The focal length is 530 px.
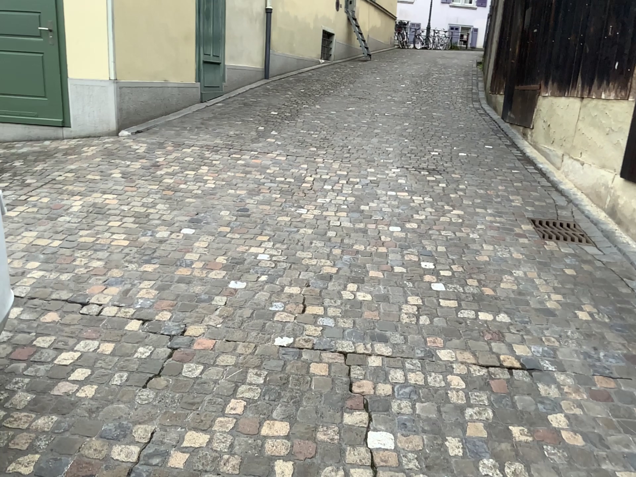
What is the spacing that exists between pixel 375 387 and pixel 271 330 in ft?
2.10

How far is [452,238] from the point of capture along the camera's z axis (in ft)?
12.9

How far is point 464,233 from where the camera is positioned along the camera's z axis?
13.3 feet

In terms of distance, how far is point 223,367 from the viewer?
7.77 feet

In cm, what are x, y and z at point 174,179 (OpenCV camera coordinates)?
(-128, -55, 488)

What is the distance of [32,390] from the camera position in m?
2.13

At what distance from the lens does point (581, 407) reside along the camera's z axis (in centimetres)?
224

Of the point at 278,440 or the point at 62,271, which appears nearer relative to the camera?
the point at 278,440

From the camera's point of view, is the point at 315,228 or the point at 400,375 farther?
the point at 315,228

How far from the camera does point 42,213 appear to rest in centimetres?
392

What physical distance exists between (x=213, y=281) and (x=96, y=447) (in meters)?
1.36

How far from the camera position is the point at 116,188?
4535 mm

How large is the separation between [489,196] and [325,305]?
8.68 ft

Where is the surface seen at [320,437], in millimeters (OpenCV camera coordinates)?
(29, 751, 1999)

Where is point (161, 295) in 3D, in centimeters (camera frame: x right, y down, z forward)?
(-84, 32, 293)

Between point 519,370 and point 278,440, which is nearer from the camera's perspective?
point 278,440

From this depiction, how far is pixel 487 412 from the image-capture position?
217 cm

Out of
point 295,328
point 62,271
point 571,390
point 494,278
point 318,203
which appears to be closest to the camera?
point 571,390

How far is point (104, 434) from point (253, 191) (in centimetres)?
298

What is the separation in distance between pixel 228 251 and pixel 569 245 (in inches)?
98.8

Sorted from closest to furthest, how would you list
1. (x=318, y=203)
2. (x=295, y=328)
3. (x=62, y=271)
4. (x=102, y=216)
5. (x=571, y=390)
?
(x=571, y=390), (x=295, y=328), (x=62, y=271), (x=102, y=216), (x=318, y=203)

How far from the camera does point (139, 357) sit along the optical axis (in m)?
2.39

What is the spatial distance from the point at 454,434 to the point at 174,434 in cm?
107
